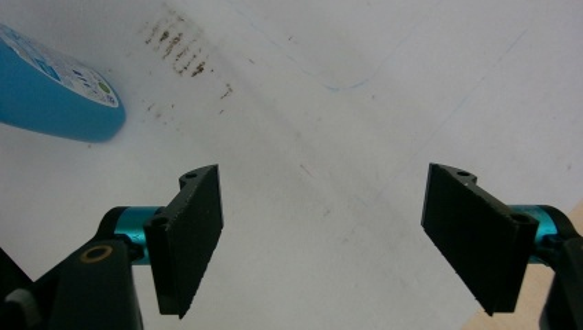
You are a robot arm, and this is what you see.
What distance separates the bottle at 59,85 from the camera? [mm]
189 millimetres
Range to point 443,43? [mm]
257 millimetres
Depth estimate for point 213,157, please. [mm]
262 millimetres
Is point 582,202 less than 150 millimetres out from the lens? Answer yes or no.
No
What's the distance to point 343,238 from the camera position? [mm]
253 millimetres
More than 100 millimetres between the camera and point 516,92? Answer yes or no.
Yes
